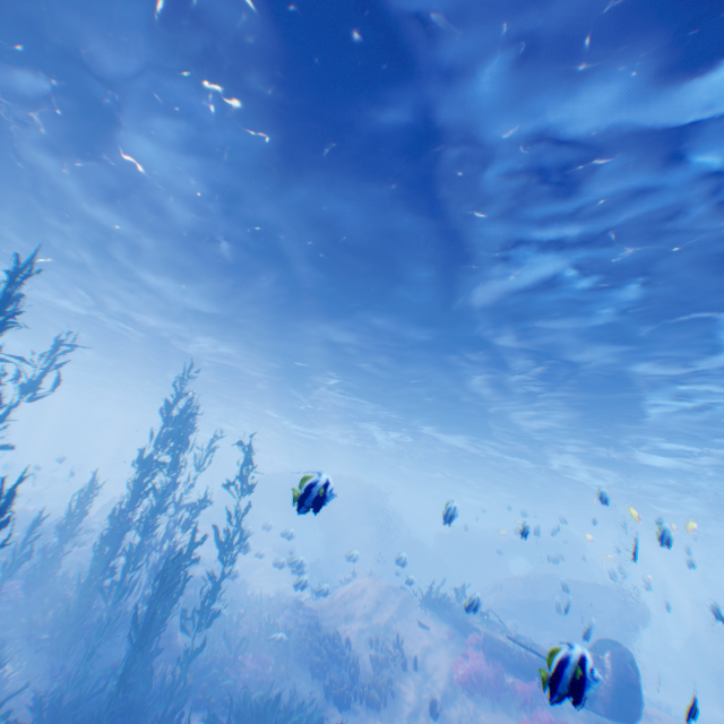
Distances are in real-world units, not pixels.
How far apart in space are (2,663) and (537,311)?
53.4ft

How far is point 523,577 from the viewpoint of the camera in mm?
25109

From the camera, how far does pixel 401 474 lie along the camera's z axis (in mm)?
47906

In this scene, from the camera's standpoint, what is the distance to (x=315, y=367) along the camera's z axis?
19922 millimetres

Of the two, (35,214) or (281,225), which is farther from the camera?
(35,214)

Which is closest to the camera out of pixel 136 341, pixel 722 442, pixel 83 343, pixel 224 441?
pixel 722 442

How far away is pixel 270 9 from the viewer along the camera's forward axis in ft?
19.4

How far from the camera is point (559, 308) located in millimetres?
10820

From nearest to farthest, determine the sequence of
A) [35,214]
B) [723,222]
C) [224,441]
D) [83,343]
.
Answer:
1. [723,222]
2. [35,214]
3. [83,343]
4. [224,441]

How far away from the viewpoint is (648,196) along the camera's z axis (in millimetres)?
7191

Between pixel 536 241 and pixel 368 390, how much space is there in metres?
13.9

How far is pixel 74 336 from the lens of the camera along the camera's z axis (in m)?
25.6

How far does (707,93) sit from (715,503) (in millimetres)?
31547

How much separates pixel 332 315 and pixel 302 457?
149 ft

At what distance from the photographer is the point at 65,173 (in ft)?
34.7

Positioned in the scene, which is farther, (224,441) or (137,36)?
(224,441)

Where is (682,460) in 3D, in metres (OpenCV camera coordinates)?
(17.41, 5.37, 19.66)

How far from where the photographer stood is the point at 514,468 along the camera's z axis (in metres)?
30.3

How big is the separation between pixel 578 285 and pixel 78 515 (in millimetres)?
17106

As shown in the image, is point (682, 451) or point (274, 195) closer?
point (274, 195)

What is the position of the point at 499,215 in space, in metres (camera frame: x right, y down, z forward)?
(3.19, -3.40, 8.40)

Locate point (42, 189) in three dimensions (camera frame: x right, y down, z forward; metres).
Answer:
(-10.15, -5.48, 11.50)

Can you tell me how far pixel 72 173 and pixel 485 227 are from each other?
11738 millimetres
